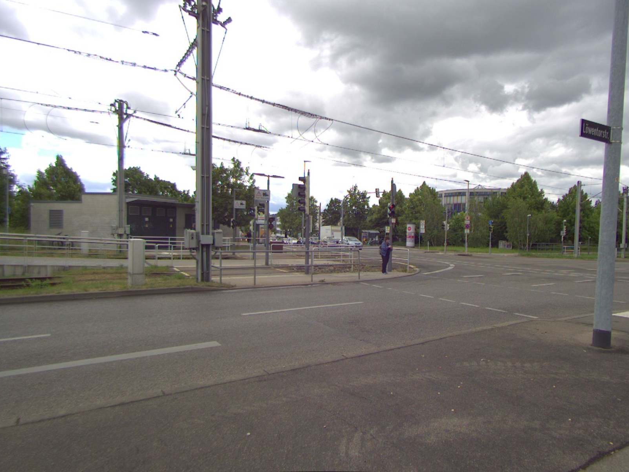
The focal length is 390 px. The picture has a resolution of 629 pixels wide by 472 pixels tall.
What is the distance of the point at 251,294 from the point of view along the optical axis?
9306 mm

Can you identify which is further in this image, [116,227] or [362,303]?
[116,227]

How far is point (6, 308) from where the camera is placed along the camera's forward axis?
742cm

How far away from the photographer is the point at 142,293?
9.42 meters

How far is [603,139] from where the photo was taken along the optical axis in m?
4.84

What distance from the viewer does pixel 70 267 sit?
14079mm

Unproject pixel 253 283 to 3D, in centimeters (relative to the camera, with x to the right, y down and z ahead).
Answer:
(-173, 132, 1111)

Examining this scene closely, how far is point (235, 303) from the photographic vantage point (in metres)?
8.21

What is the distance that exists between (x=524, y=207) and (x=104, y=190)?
171ft

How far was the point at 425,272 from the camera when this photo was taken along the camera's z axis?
51.8ft

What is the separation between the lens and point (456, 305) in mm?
8363

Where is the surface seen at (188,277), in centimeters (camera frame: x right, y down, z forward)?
(-391, 123, 1213)

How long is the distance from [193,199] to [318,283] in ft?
14.2

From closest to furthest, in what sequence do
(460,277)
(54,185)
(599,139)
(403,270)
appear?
1. (599,139)
2. (460,277)
3. (403,270)
4. (54,185)

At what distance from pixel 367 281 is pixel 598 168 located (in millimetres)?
8113

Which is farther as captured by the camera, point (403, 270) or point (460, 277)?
point (403, 270)

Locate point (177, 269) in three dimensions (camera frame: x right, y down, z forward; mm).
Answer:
(-5245, 1234, 14995)

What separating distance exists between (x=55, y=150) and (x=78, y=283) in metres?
40.1

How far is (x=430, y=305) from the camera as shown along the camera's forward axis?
8383 millimetres

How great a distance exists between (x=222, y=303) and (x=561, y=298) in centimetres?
804

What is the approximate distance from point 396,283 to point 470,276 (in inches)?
161

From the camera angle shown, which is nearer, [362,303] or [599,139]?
[599,139]

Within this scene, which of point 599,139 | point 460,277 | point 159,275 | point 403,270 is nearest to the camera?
point 599,139
